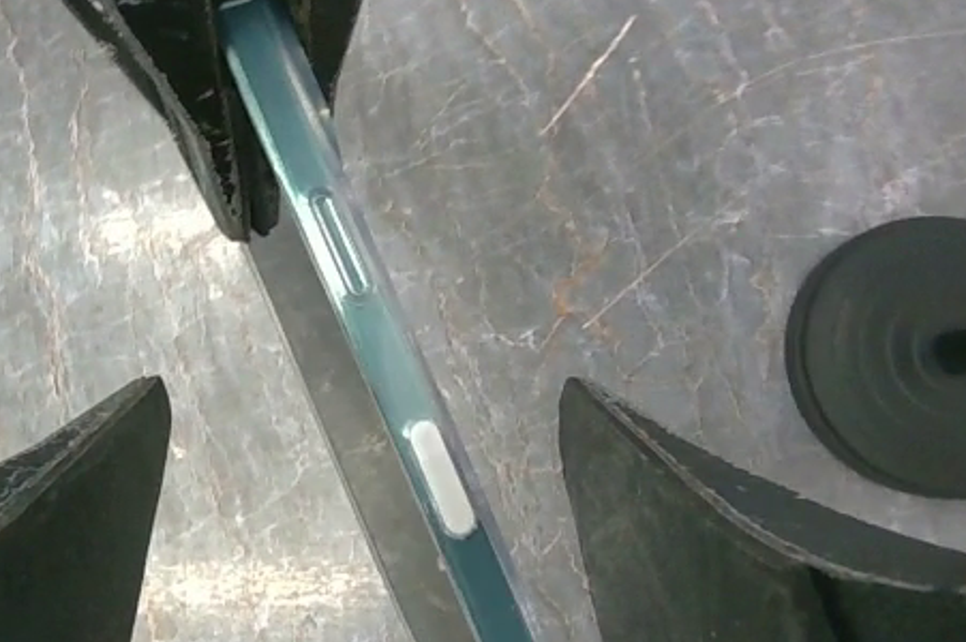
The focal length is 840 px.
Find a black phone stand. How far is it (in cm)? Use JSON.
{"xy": [892, 373], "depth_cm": 32.4}
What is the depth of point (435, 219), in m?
0.38
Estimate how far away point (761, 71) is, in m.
0.37
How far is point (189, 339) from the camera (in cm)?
38.7
